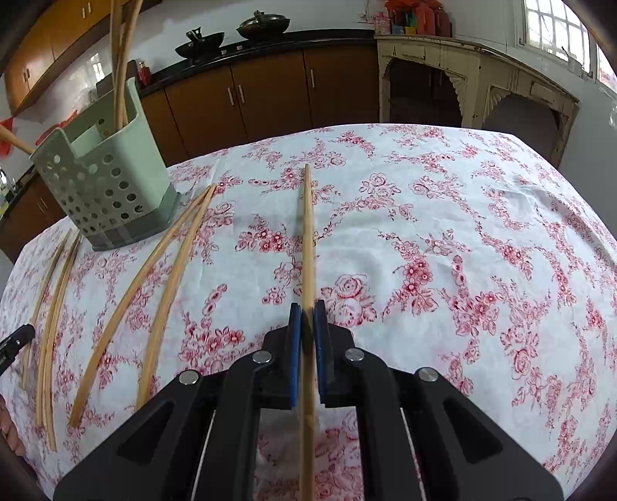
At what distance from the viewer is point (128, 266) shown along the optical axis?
170mm

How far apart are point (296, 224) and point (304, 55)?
121.4 centimetres

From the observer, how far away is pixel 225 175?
0.241 metres

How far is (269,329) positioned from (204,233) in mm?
105

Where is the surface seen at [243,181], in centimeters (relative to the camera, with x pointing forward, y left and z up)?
(22.9, 6.5, 7.1)

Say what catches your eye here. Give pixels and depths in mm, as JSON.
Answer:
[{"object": "cream carved cabinet", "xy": [462, 81], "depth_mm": 459}]

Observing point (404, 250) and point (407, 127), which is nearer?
point (404, 250)

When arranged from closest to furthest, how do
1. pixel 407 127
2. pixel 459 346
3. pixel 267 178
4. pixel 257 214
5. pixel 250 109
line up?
1. pixel 459 346
2. pixel 257 214
3. pixel 267 178
4. pixel 407 127
5. pixel 250 109

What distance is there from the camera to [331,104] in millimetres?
1149

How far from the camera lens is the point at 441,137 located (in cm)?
27.3

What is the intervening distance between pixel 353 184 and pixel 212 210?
130 millimetres

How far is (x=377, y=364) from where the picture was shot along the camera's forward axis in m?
0.073

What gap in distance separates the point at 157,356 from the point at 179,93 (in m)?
1.334

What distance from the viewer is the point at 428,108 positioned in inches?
33.26

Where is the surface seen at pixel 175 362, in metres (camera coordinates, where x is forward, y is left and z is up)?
(0.115, 0.079, -0.067)

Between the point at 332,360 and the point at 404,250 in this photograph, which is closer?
the point at 332,360

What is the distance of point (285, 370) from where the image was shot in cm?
7.4

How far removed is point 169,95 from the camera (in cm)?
90.4
